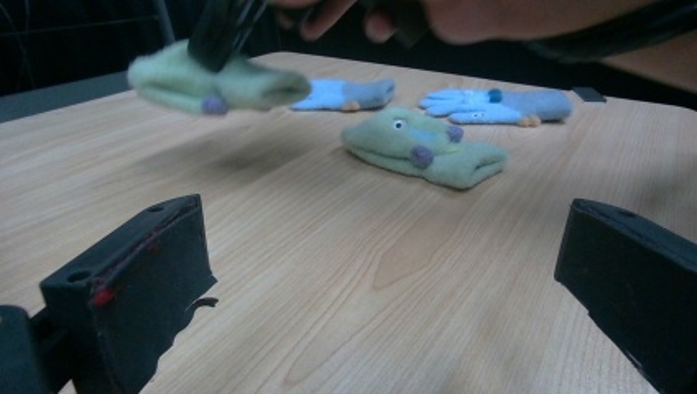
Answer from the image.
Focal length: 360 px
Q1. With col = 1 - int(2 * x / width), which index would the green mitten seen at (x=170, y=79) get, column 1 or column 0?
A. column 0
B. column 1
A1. B.

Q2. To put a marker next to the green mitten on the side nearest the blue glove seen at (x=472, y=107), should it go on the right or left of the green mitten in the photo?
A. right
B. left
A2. A.

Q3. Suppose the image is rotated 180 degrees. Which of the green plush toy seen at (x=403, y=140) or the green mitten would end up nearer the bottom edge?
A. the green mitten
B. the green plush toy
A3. A.

